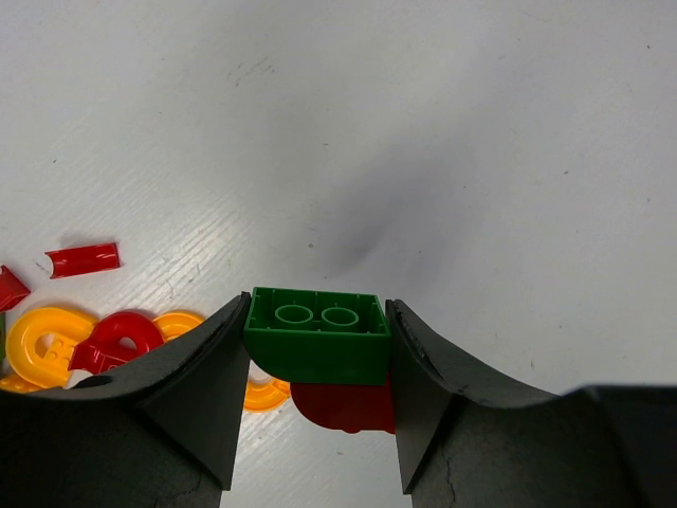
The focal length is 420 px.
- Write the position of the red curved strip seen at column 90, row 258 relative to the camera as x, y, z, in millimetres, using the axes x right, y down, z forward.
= (-144, 1, 240)
